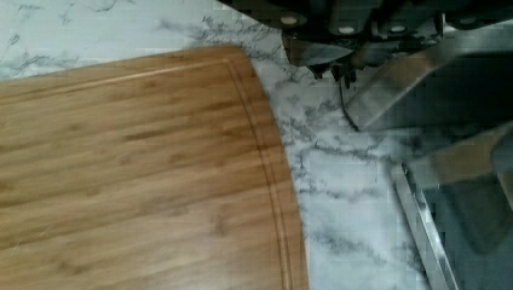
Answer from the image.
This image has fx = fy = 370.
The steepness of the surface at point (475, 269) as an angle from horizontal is 4 degrees.
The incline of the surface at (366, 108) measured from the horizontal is 88 degrees.
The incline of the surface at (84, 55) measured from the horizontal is 0 degrees.
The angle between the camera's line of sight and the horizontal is 74 degrees.
